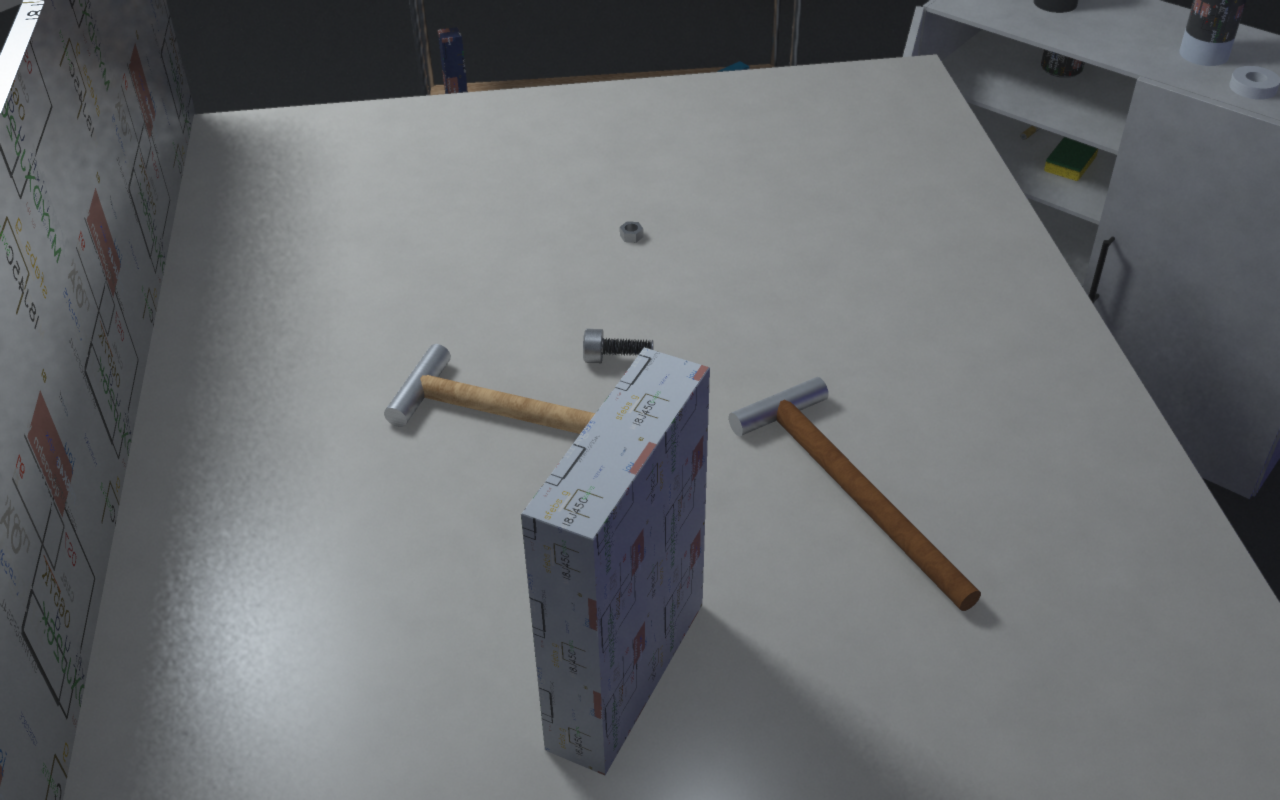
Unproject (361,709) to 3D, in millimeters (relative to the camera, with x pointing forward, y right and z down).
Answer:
(1186, -242, 269)

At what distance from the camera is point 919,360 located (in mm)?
1521

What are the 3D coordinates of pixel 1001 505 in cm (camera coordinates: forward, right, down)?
(135.7, 35.9, 10.5)

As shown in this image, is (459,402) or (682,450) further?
(459,402)

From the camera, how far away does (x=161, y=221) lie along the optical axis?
167.1 centimetres

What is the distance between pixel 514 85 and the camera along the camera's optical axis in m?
2.920

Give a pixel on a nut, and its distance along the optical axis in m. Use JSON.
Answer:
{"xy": [631, 232], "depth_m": 1.684}

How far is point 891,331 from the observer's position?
1559mm

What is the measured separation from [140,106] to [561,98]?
0.588 m

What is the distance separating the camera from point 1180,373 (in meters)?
2.384

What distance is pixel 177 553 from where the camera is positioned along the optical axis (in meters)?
1.322

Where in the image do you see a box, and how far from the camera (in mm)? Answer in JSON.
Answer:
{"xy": [618, 556], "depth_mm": 998}

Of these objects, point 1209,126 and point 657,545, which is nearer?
point 657,545

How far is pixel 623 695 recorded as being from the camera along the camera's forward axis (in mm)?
1115

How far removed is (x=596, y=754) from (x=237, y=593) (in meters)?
0.396

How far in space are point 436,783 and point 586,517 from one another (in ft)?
1.063

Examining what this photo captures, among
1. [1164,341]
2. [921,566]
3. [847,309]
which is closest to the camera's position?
[921,566]

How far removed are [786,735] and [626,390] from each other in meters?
0.341

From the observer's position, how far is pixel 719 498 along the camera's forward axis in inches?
53.86
